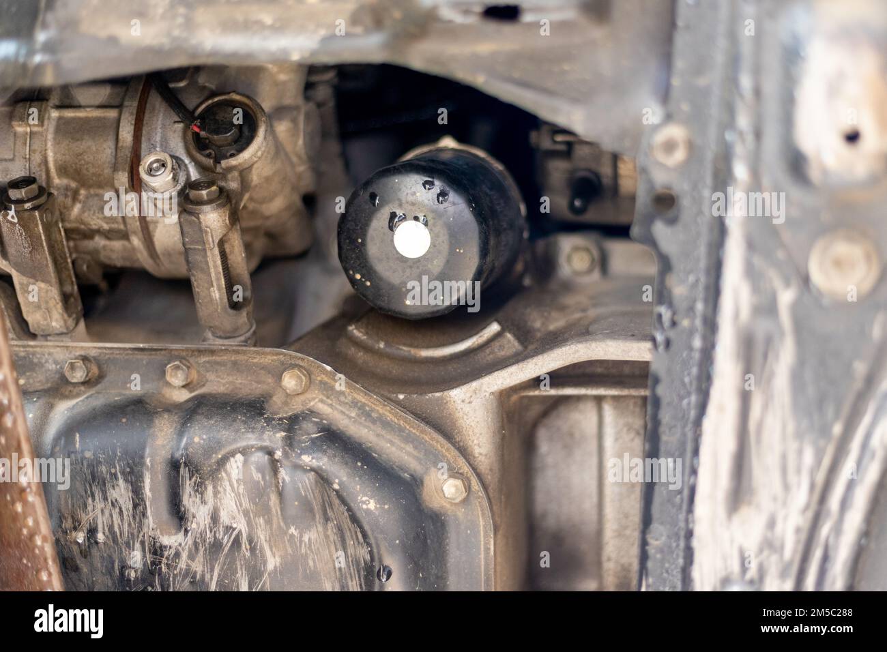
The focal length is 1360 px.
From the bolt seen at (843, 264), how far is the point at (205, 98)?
My estimate is 34.7 cm.

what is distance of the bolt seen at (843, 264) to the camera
52.9 cm from the camera.

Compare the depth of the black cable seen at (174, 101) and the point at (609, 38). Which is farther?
Probably the black cable seen at (174, 101).

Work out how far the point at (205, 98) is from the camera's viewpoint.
That's 71.1 cm.

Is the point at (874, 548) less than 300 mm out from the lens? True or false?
False

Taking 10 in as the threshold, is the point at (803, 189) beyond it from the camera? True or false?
True

